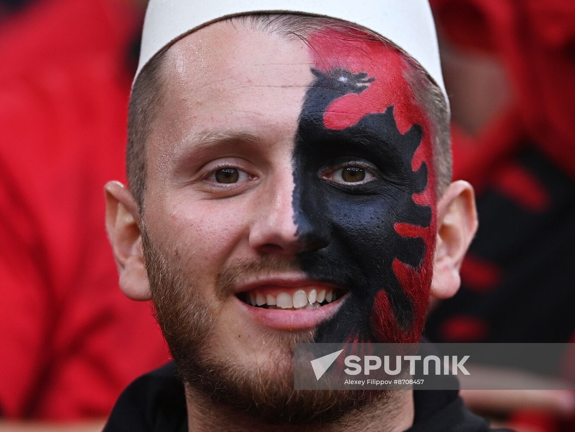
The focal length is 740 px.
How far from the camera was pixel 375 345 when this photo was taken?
1.99 meters

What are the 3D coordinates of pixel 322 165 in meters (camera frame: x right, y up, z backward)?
(0.09, 0.14, -2.00)

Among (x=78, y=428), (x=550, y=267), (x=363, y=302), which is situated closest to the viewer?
(x=363, y=302)

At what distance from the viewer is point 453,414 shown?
7.27 feet

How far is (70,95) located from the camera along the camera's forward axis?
4.31m

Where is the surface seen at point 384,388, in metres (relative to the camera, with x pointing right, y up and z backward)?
(0.27, -0.48, -2.05)

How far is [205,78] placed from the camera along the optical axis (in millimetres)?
2084

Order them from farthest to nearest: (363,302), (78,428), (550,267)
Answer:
(550,267), (78,428), (363,302)

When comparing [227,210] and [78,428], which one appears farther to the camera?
[78,428]

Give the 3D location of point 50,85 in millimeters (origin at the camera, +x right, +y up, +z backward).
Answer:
(-1366, 753, -4281)

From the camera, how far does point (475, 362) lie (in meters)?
4.61

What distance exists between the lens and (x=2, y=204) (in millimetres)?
3828

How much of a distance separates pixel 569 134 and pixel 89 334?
115 inches

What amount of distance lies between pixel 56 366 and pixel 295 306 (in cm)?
237

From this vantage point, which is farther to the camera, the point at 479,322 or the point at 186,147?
the point at 479,322

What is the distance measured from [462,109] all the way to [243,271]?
425cm

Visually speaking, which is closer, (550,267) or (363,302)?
(363,302)

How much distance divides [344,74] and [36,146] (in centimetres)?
247

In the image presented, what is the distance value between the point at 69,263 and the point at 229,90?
7.19 ft

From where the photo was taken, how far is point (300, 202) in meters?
1.90

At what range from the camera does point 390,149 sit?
207 centimetres

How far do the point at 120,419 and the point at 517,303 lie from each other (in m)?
2.81

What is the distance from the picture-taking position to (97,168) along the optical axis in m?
4.12
